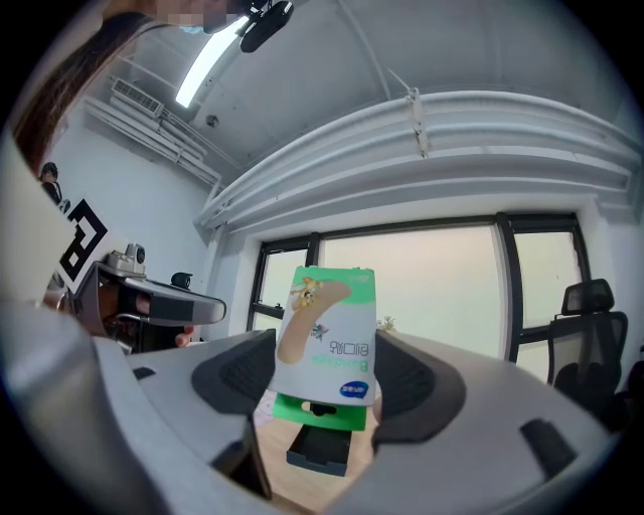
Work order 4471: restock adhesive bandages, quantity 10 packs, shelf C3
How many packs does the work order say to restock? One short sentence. The work order says to restock 10 packs.
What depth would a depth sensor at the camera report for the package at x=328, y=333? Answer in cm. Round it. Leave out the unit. 9
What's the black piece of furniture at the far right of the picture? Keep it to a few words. An office chair
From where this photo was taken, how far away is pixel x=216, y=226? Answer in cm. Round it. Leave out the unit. 213
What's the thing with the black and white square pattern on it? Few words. A fiducial marker
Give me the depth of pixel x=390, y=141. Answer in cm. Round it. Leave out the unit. 73
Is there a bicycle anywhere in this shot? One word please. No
